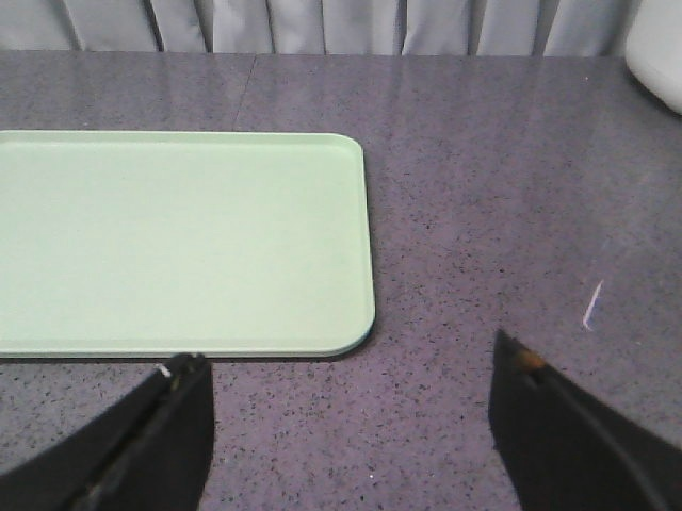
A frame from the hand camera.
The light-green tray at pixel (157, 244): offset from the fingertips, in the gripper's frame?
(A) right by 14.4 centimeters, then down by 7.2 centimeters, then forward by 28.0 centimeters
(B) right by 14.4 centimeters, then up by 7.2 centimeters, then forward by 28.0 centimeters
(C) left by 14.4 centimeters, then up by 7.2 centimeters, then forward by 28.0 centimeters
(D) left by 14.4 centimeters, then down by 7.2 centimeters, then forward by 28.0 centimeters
D
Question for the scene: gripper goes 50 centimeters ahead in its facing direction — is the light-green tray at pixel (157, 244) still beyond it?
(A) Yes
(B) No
B
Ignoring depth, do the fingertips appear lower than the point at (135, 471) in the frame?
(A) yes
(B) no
B
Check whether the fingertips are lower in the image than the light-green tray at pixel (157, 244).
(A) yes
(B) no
A
